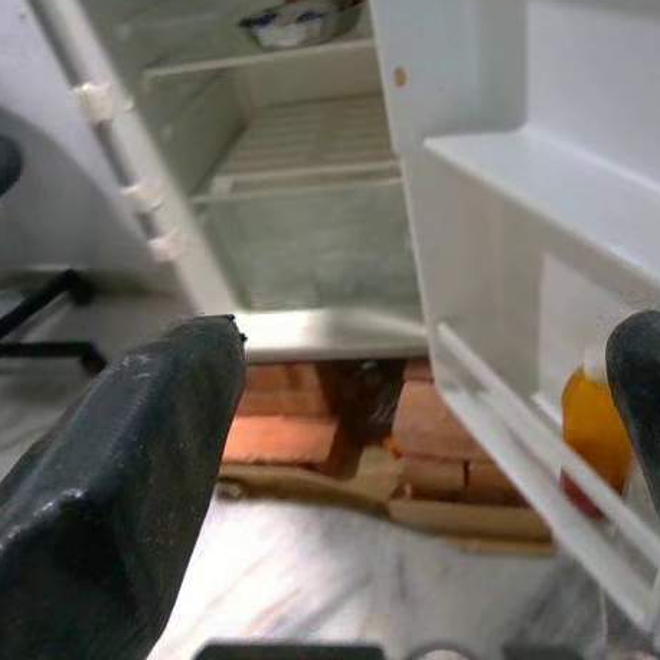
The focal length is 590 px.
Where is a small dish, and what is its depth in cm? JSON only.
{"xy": [300, 18], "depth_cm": 67.1}
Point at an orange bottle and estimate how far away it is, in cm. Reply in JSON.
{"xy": [598, 430], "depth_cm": 47.3}
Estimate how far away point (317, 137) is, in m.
0.88
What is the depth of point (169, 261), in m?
0.81
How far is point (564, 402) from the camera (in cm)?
50.8
